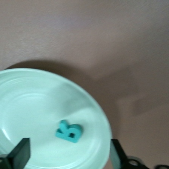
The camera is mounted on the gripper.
The approach depth from the fingertips to the pale mint plate near column 3, row 109 is about 4.2cm.
The alignment correction needed for the pale mint plate near column 3, row 109 in the gripper frame is 9.7cm to the left and 3.4cm up.
